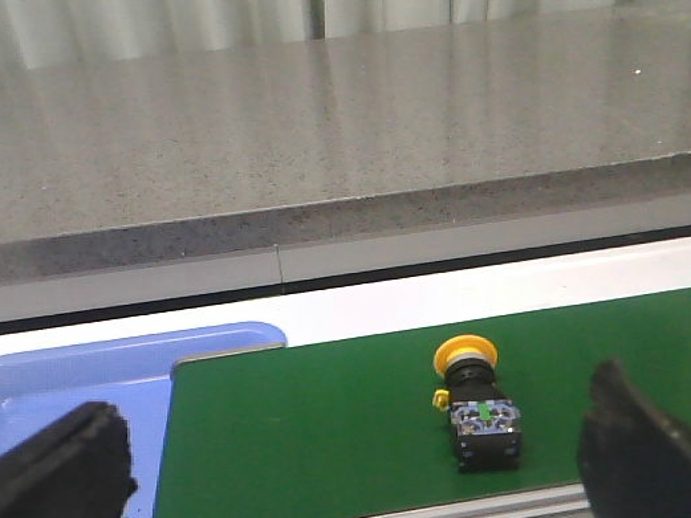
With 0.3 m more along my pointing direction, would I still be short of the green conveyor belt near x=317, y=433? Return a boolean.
false
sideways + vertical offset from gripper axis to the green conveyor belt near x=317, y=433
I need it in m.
0.018 m left, 0.137 m down
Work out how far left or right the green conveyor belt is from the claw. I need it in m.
0.018 m left
